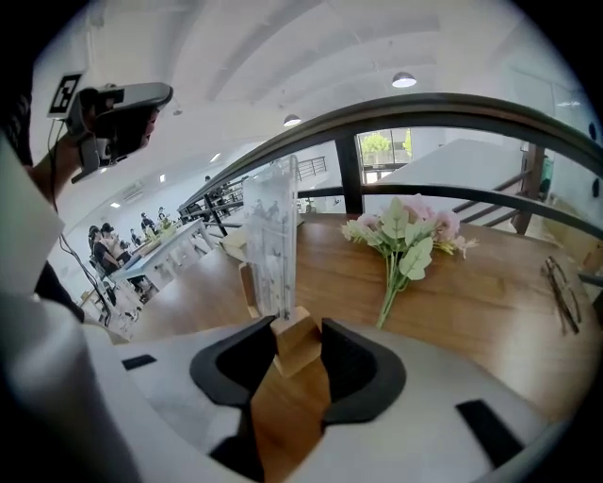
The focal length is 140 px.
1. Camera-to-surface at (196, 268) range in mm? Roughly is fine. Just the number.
394
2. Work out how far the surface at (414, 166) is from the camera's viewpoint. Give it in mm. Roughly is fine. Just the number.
1192
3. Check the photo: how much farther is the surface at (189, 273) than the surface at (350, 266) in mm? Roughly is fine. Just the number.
162
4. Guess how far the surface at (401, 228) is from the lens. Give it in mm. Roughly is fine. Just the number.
178
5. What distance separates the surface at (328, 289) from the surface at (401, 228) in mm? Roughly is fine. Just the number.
137
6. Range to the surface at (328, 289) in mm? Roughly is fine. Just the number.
198
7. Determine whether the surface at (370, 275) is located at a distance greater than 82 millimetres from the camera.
Yes
